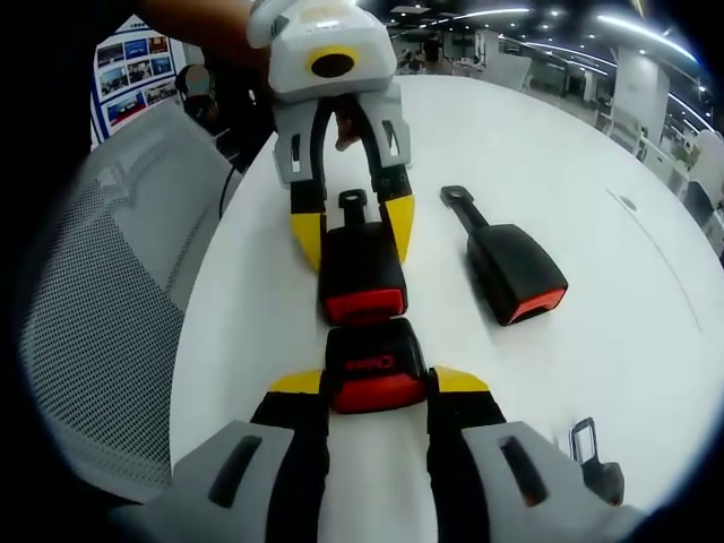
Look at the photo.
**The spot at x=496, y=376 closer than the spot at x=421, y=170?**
Yes

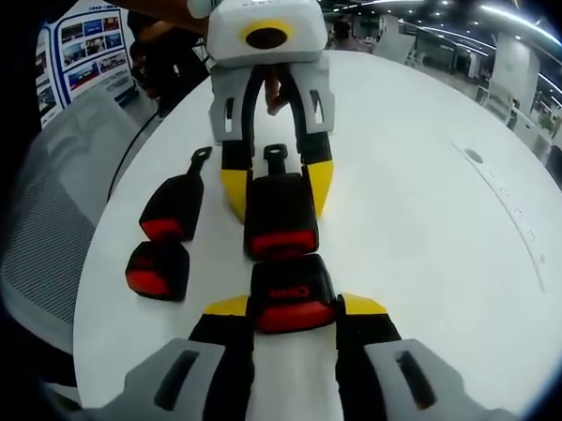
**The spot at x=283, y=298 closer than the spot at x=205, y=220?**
Yes

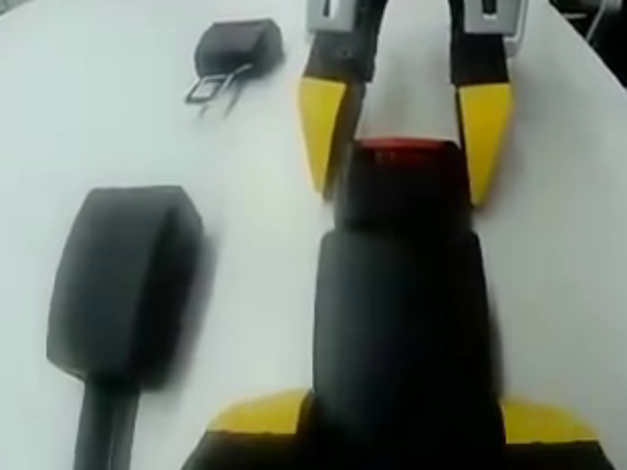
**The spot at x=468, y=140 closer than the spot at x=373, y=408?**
No

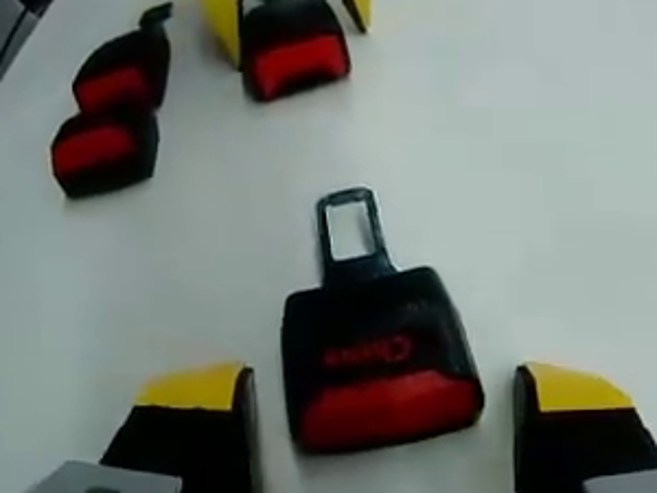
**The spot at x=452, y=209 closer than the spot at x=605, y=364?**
No

